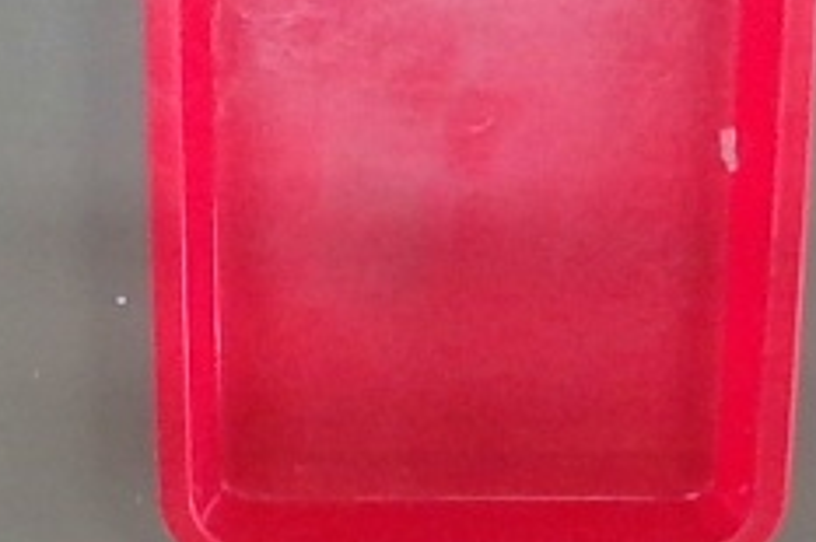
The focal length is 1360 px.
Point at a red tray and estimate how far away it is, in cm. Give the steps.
Pixel: (488, 15)
Opposite edges: (152, 169), (803, 169)
Apparent span = 803 - 152 = 651 px
Physical span ≈ 26.0 cm
Depth = focal length * physical span / apparent span = 1360 * 26.0 / 651 = 54.3 cm
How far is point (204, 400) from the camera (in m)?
0.572
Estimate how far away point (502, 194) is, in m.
0.570
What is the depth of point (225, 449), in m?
0.590
